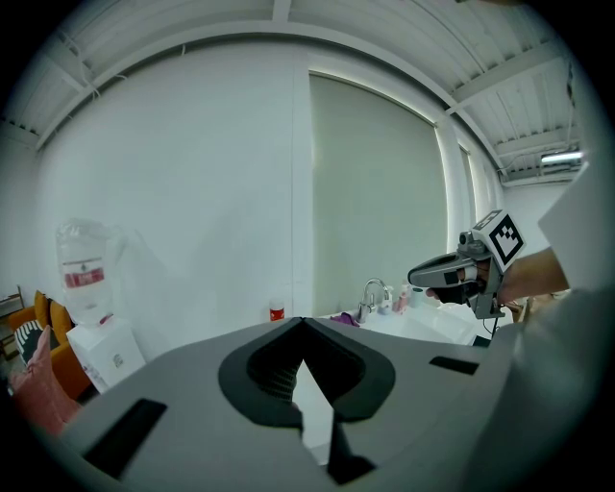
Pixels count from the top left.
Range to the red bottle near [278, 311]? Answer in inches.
21.3

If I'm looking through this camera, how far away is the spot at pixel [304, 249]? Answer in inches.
26.0

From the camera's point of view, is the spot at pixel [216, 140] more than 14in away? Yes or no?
yes

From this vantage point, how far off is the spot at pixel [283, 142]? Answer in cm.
60.9

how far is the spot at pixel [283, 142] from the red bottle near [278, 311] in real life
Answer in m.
0.765

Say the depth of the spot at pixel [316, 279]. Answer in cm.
86.1

